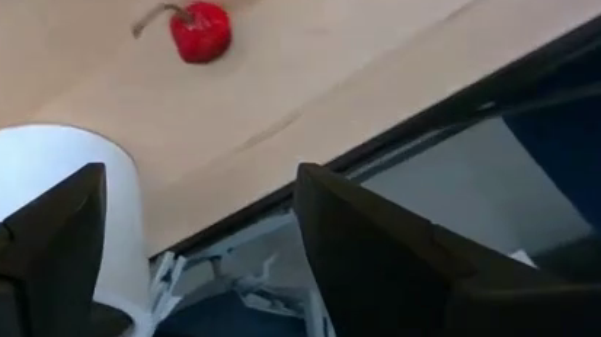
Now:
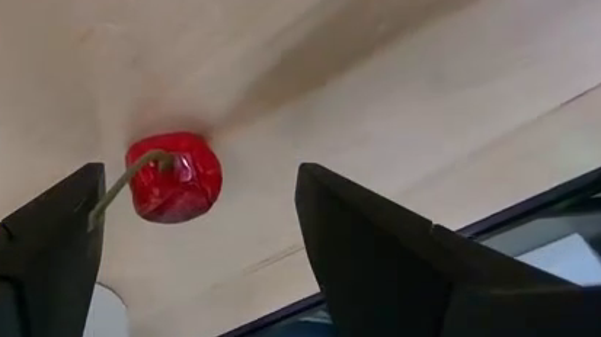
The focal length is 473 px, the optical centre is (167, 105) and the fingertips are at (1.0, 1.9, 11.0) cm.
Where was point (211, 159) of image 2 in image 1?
[224, 20]
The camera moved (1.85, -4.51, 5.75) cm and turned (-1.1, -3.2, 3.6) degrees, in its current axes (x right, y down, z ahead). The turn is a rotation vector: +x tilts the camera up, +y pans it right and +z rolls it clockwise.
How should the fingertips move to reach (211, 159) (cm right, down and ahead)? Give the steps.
Same point in image 1: (224, 20)
Lens distortion: small
Corrected for the turn = (224, 20) rotated by (1.1, 3.2, -3.6) degrees = (245, 6)
Disparity in y = 6 - 159 = -153 px
Pixels from centre = 6 - 105 = -99 px
Depth = (focal length × move down - pixels from centre × move ahead) / disparity = (473 × (-4.51) - (-99) × 5.75) / (-153) = (-2133.23 - (-569.25)) / (-153) = -1563.98 / (-153) = 10.2 cm
Right of the camera = (x - centre x) × depth / focal length = (211 - 167) × 10.2 / 473 = 0.9 cm
Down from the camera = (y - centre y) × depth / focal length = (159 - 105) × 10.2 / 473 = 1.2 cm
Offset = (right, down, depth) - fingertips = (0.9, 1.2, 10.2) - (1.0, 1.9, 11.0) = (-0.1, -0.7, -0.8) cm
Between the fingers? yes
